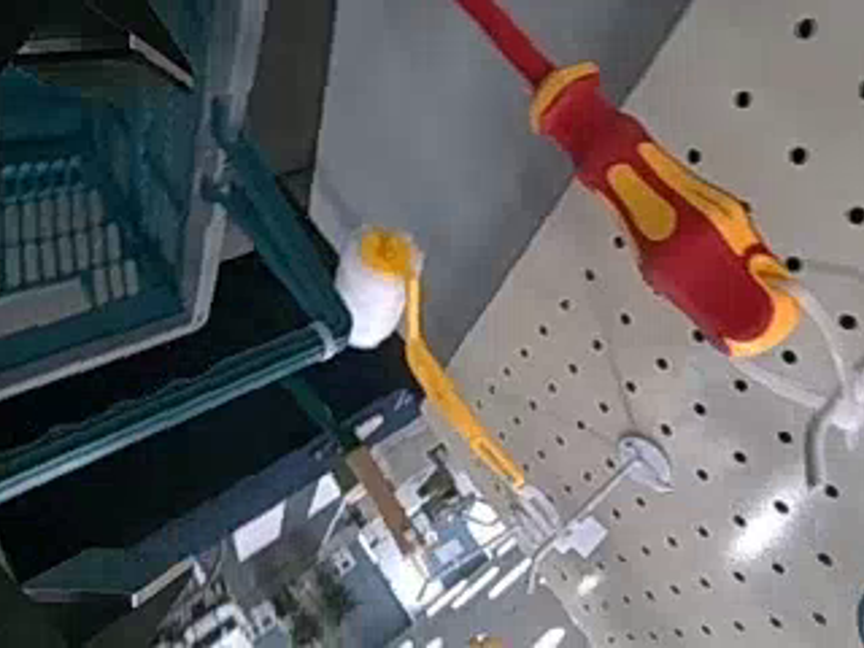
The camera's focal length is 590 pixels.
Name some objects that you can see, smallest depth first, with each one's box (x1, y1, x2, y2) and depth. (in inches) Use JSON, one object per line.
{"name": "red and yellow screwdriver", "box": [456, 0, 799, 356], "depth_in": 6.1}
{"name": "yellow brush", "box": [338, 230, 526, 491], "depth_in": 11.7}
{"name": "white pegboard hook", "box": [526, 435, 672, 594], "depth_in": 12.9}

